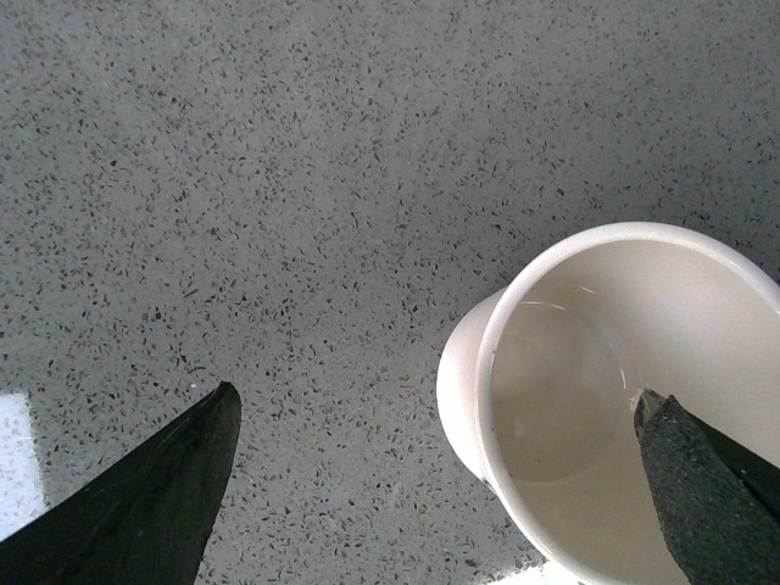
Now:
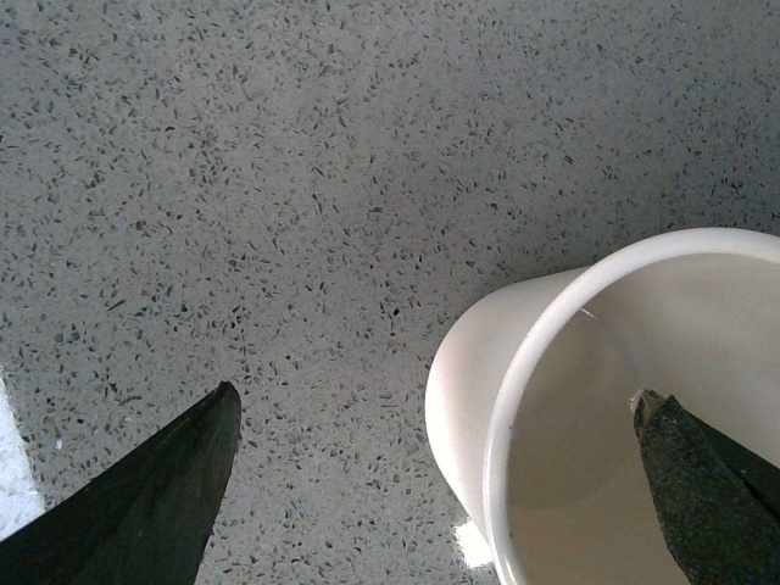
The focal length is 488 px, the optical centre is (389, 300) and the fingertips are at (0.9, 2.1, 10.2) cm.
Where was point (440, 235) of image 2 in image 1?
[453, 248]
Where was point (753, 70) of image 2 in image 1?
[716, 125]
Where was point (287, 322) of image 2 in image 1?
[325, 313]
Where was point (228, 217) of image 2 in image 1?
[283, 228]
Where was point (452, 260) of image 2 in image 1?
[463, 269]
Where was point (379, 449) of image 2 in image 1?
[397, 422]
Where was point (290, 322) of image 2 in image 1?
[328, 313]
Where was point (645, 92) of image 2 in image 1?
[624, 140]
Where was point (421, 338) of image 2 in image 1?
[435, 331]
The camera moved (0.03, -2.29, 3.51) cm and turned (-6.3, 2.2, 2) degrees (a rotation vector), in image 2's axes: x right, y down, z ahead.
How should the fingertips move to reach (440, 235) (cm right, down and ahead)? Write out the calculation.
Same point in image 1: (453, 248)
Lens distortion: small
With the camera's turn undone = (453, 248) rotated by (6.3, -2.2, -2) degrees = (432, 191)
Disparity in y = 191 − 235 = -44 px
Pixels from centre = 191 − 300 = -109 px
Depth = (focal length × move down − pixels from centre × move ahead) ÷ disparity = (488 × (-2.29) − (-109) × 3.51) ÷ (-44) = (-1117.52 − (-382.59)) ÷ (-44) = -734.93 ÷ (-44) = 16.7 cm
Right of the camera = (x − centre x) × depth ÷ focal length = (440 − 389) × 16.7 ÷ 488 = 1.7 cm
Down from the camera = (y − centre y) × depth ÷ focal length = (235 − 300) × 16.7 ÷ 488 = -2.2 cm
From the fingertips = (right, down, depth) − fingertips = (1.7, -2.2, 16.7) − (0.9, 2.1, 10.2) = (0.8, -4.3, 6.5) cm
Between the fingers? no
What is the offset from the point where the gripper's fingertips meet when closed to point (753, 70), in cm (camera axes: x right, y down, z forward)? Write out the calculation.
Same point in image 1: (716, 125)
Lens distortion: small
With the camera's turn undone = (716, 125) rotated by (6.3, -2.2, -2) degrees = (697, 56)
Disparity in x = 697 − 753 = -56 px
Pixels from centre = 697 − 389 = 308 px
Depth = (focal length × move right − pixels from centre × move ahead) ÷ disparity = (488 × 0.03 − 308 × 3.51) ÷ (-56) = (14.64 − 1081.08) ÷ (-56) = -1066.44 ÷ (-56) = 19.0 cm
Right of the camera ≈ 14.3 cm
Down from the camera ≈ -9.1 cm
From the fingertips = (right, down, depth) − fingertips = (14.3, -9.1, 19.0) − (0.9, 2.1, 10.2) = (13.4, -11.2, 8.8) cm
Between the fingers? no
